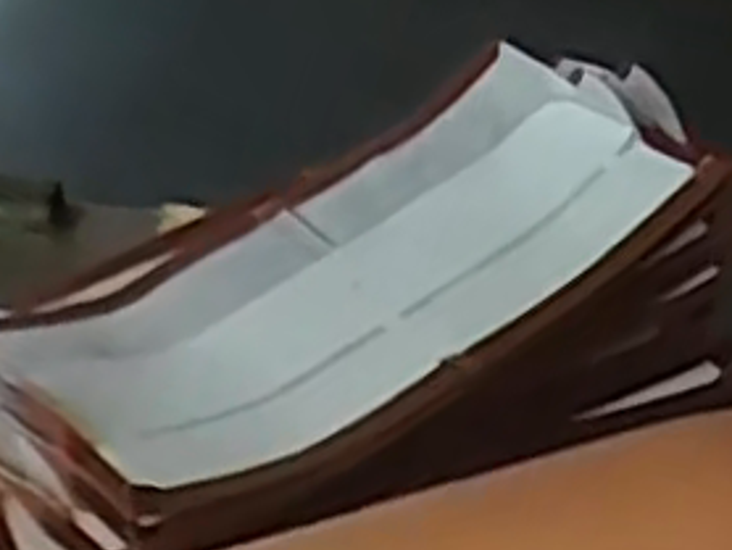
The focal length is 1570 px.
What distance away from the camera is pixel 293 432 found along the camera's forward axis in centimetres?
44.5

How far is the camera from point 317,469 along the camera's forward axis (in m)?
0.430

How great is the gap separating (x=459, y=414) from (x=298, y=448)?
0.049 meters

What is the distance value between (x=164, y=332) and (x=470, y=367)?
9.2 cm

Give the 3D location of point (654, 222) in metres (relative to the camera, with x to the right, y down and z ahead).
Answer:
(0.091, -0.017, 0.489)

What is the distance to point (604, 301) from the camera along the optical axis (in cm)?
48.8

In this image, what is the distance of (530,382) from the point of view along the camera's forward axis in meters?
0.475

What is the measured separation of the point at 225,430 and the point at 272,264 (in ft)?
0.248

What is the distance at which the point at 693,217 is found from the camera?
0.499m

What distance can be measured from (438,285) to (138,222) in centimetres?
16.4

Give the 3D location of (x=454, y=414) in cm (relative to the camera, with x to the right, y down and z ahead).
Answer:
(2.6, 4.0, 45.5)

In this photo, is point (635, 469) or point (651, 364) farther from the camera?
point (651, 364)

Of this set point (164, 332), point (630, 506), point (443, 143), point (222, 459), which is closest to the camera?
point (630, 506)

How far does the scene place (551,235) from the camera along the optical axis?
19.39 inches

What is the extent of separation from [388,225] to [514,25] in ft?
8.162

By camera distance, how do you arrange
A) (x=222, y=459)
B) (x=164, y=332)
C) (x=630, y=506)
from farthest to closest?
(x=164, y=332) → (x=222, y=459) → (x=630, y=506)

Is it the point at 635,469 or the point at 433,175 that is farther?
the point at 433,175

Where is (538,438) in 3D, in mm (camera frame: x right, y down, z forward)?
(53, 50, 486)

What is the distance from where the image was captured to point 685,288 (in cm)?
50.0

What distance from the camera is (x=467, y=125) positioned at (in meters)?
0.534

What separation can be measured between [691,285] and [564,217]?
47 mm

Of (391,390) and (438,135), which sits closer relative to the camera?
(391,390)

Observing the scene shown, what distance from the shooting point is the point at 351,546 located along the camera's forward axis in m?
0.366
